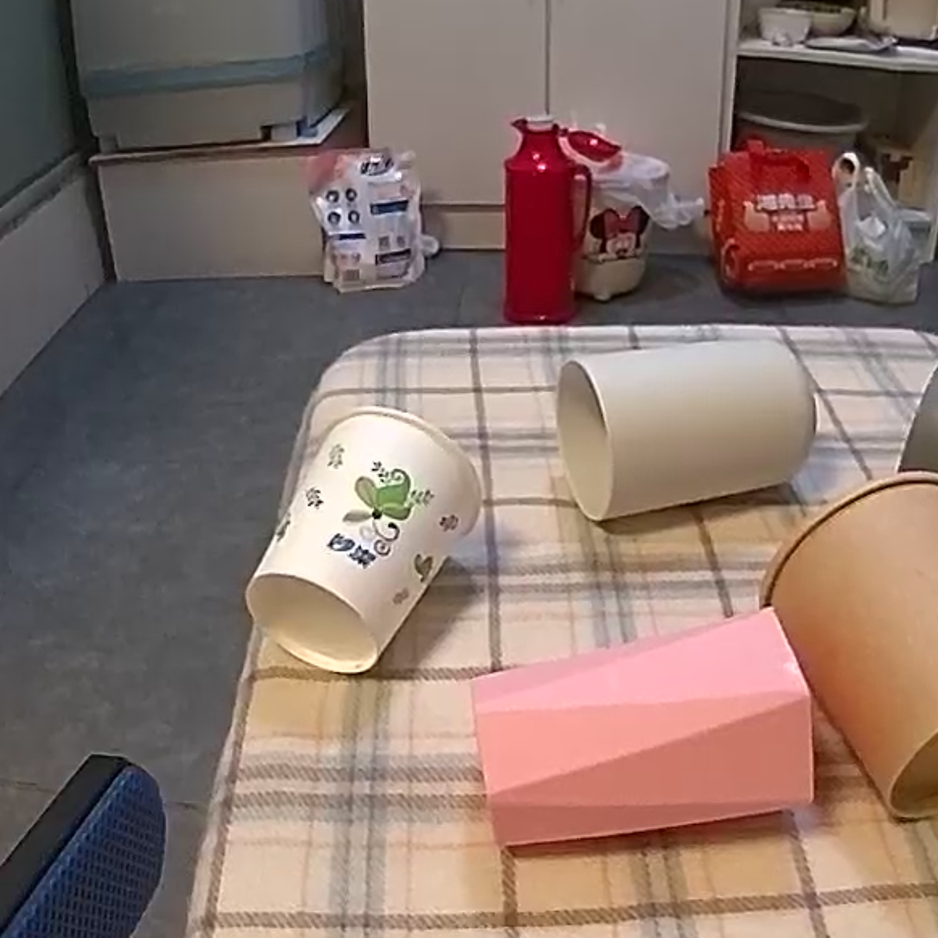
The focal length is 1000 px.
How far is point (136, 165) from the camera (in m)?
1.798
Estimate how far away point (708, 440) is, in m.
0.417
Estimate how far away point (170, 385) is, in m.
1.573
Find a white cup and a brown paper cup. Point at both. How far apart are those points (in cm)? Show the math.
White cup: at (384, 498), depth ≈ 35.7 cm
Brown paper cup: at (904, 616), depth ≈ 29.7 cm
Offset in the image plane ≈ 17.6 cm
Depth offset = 35.7 - 29.7 = 6.0 cm
Distance = √(offset in the image plane² + depth offset²) = √(17.6² + 6.0²) = 18.6 cm
